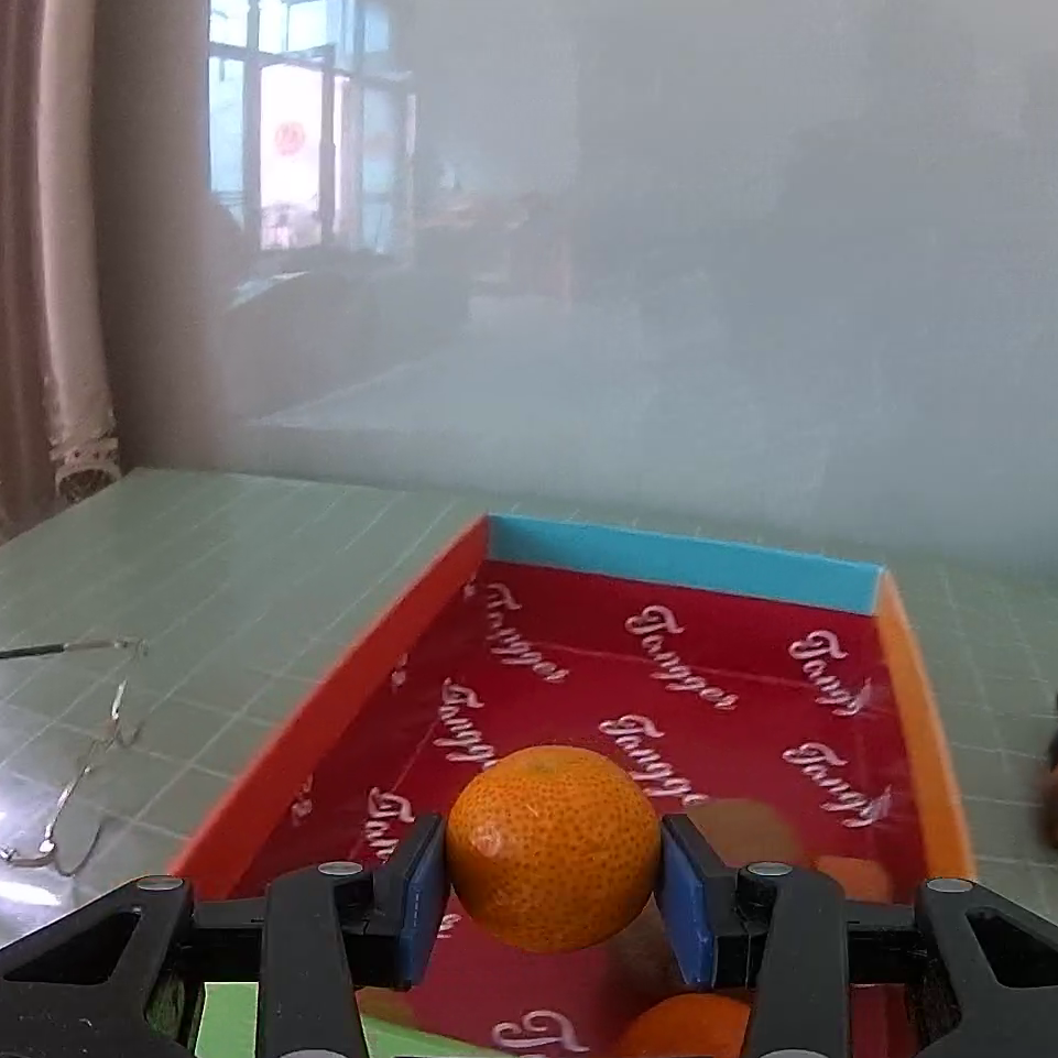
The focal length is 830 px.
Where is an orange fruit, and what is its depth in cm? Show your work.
Location: (552, 836)
Edges: (446, 849), (660, 849)
Span in pixels = 660 - 446 = 214 px
Actual span ~ 3.3 cm
Depth = focal length * actual span / span in pixels = 830 * 3.3 / 214 = 12.8 cm
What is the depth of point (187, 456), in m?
0.624
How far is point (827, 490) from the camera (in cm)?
49.9
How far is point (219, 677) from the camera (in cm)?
31.8
